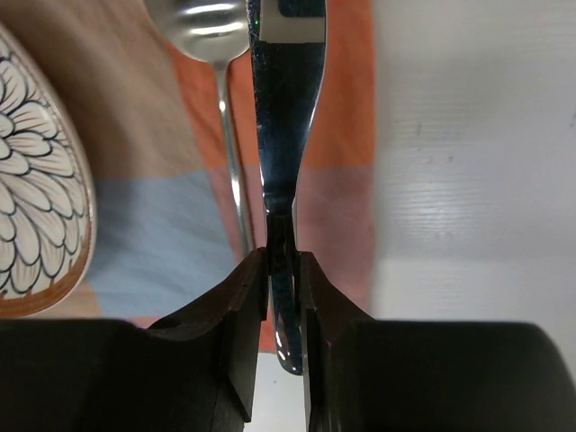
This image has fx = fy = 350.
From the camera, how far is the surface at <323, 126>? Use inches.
I'd say 6.6 in.
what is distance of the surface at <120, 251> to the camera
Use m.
Somewhere near 0.219 m.
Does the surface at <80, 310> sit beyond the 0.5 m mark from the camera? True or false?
false
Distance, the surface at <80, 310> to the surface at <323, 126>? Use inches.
8.4 in
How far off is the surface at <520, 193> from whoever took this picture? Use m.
Estimated at 0.183 m.
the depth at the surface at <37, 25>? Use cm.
About 16.1 cm.
